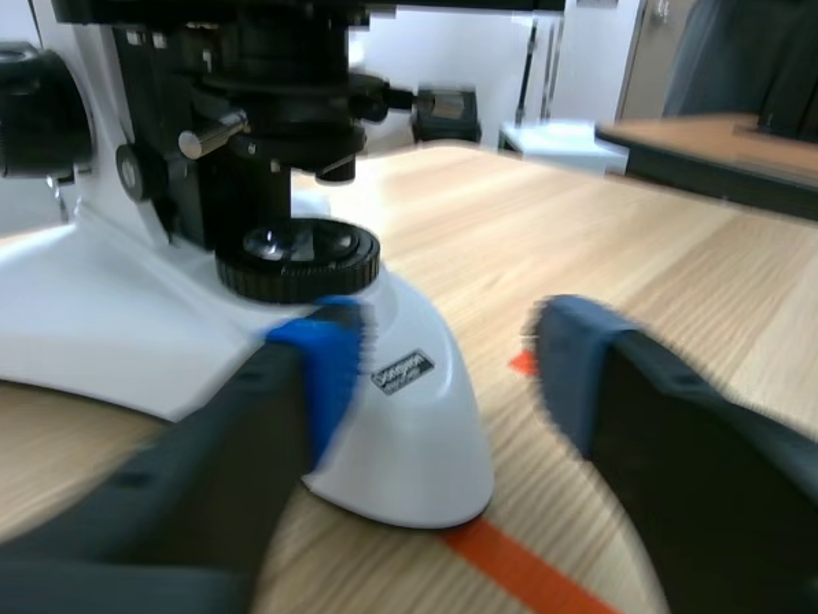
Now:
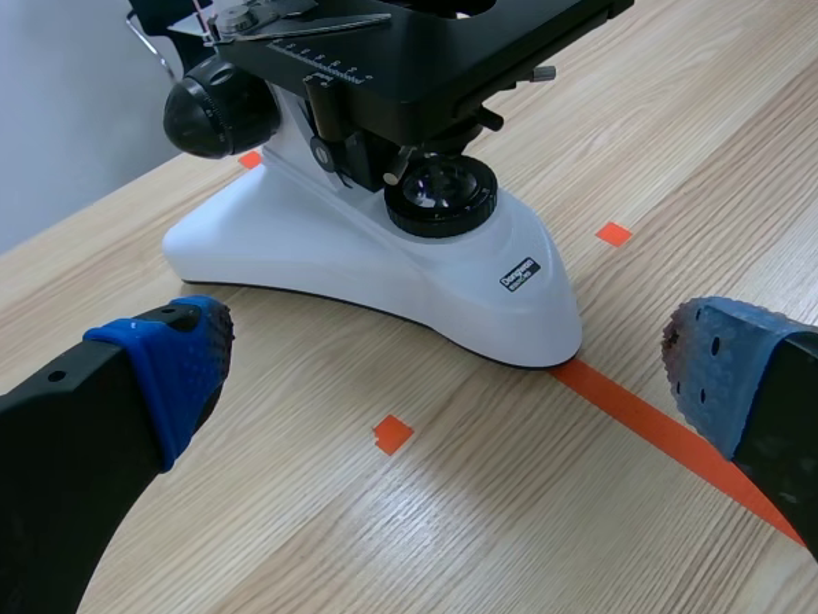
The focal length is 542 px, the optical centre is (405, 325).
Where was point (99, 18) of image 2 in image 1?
hidden
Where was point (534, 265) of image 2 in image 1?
[425, 363]
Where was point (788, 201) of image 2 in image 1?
[723, 347]
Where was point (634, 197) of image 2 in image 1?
hidden
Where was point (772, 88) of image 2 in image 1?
[677, 251]
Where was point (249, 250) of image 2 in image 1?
[4, 320]
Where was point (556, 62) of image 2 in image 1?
[462, 210]
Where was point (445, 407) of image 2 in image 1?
[263, 593]
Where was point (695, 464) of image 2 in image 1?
out of view
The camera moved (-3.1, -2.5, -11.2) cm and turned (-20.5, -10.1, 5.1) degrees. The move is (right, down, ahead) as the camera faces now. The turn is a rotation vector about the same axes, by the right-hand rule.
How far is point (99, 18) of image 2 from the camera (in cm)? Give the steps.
Match in image 1: hidden, so can't triangulate
Depth: about 118.7 cm
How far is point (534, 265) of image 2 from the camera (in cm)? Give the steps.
Match in image 1: (425, 363)
Lens distortion: small
Corrected for the turn = (425, 363) rotated by (20.5, 10.1, -5.1) degrees = (521, 156)
Disparity in y = 156 - 265 = -109 px
Pixels from centre = 156 - 325 = -169 px
Depth = (focal length * move down - pixels from centre * move ahead) / disparity = (542 * (-2.5) - (-169) * (-11.2)) / (-109) = (-1355 - 1892.8) / (-109) = -3247.8 / (-109) = 29.8 cm
